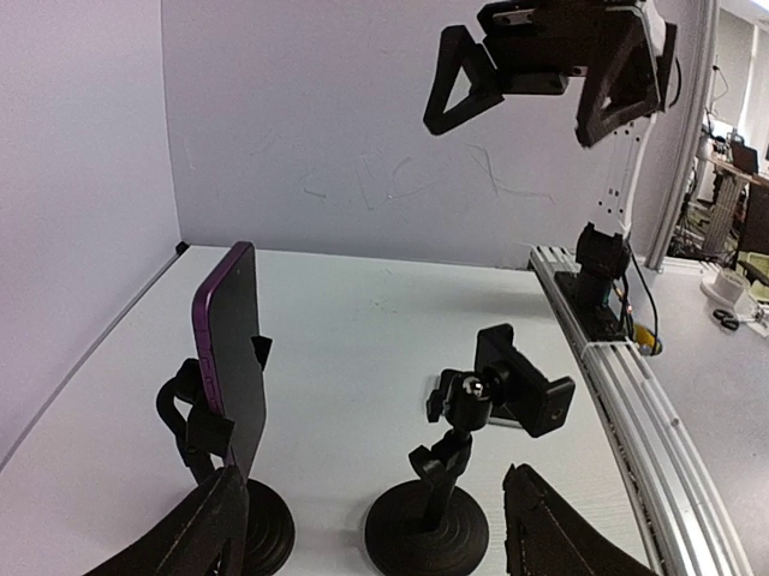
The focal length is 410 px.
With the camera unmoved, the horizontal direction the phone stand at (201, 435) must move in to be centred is right.
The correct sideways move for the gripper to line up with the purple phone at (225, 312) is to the left.
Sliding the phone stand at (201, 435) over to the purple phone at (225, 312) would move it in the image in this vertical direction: up.
